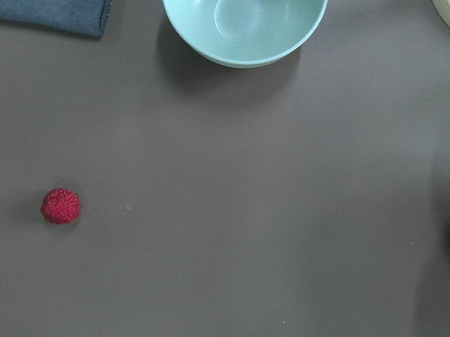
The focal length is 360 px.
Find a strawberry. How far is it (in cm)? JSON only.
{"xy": [61, 206], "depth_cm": 30.1}
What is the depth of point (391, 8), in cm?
34.2
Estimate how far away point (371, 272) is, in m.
0.319
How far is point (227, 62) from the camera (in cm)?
27.7
